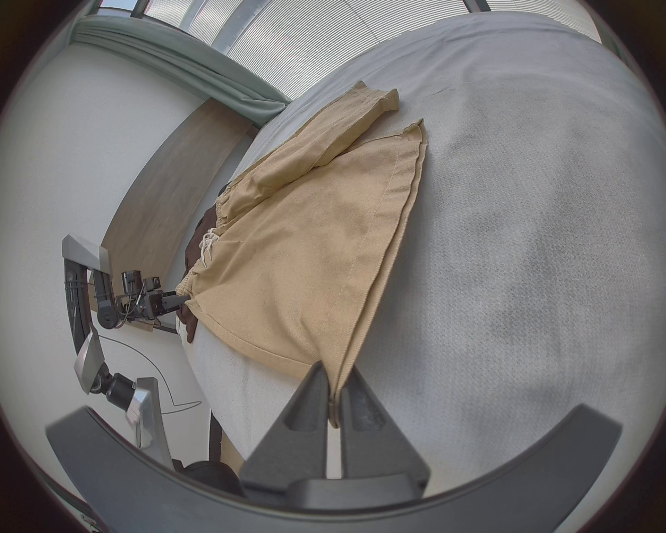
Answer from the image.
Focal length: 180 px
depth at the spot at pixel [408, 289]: 10.3 centimetres
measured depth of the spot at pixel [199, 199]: 83.6 centimetres
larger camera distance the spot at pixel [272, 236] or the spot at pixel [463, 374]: the spot at pixel [272, 236]
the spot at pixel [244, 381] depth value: 17.2 centimetres
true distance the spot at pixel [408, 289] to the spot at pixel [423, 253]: 2.5 centimetres
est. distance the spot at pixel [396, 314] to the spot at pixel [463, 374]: 4.9 centimetres
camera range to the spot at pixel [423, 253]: 10.4 centimetres
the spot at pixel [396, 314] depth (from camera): 10.2 centimetres
